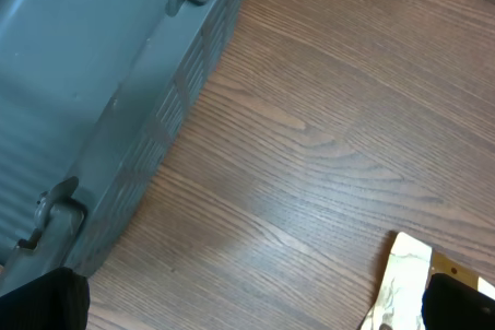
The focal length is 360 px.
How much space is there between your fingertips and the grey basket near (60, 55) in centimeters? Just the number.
40.1
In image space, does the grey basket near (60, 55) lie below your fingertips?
no
